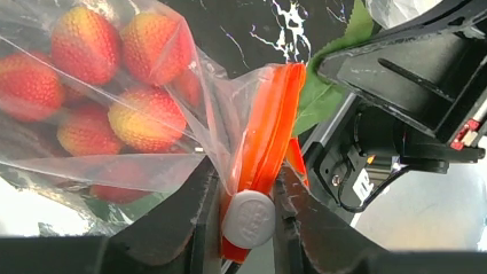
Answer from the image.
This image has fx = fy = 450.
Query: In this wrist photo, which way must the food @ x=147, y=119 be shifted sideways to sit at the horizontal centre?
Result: right
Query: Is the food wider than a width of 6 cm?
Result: No.
